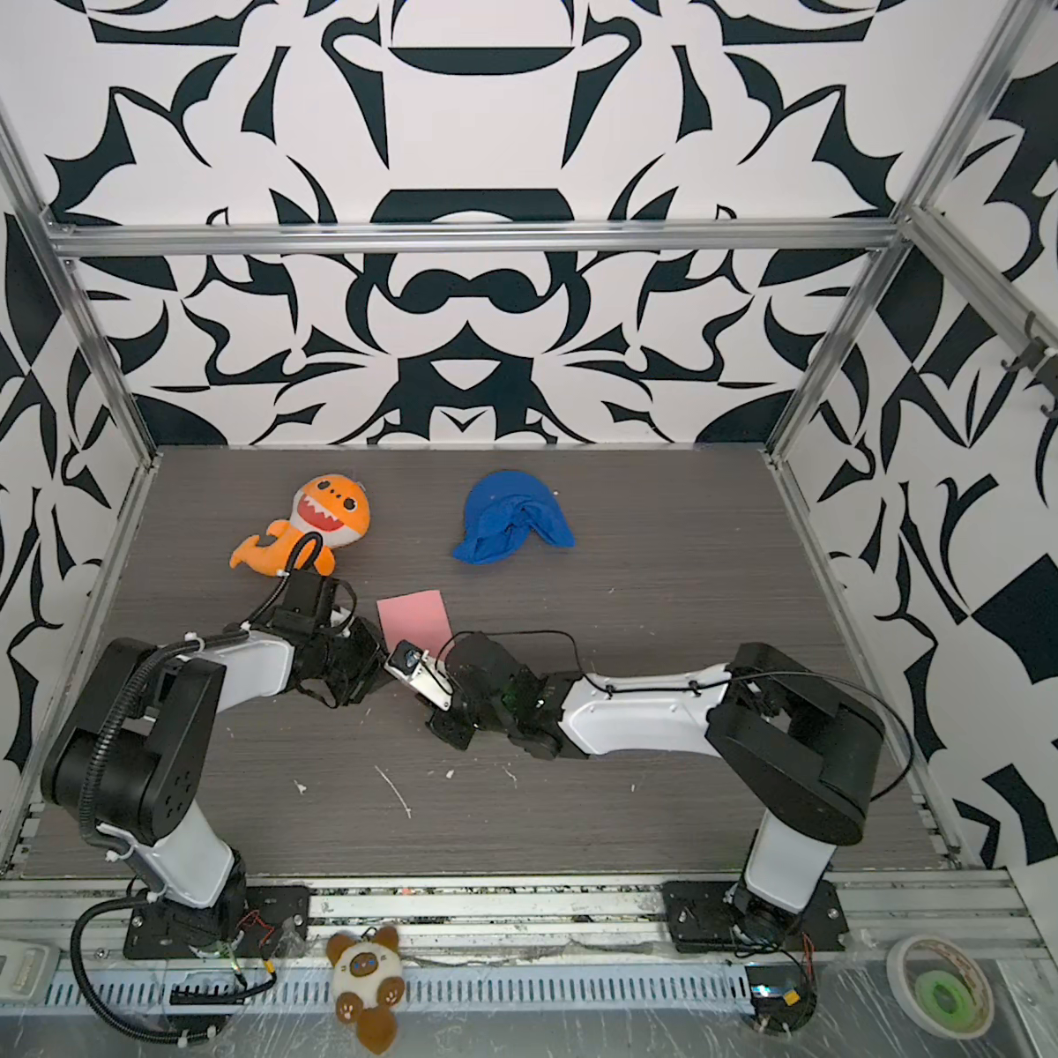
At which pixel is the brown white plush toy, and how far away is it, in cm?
(368, 983), 68.8 cm
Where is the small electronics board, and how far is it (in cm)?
(785, 1000), 71.3 cm
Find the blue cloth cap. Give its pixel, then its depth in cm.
(501, 511), 106.5 cm
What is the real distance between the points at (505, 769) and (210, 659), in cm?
49.4
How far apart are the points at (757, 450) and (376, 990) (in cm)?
108.3
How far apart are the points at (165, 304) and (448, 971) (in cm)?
99.7
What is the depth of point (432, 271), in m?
1.028
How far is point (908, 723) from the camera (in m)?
0.955
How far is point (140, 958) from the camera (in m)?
0.727
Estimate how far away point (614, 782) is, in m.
0.860
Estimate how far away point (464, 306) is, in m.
1.069
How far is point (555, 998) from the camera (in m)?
0.712
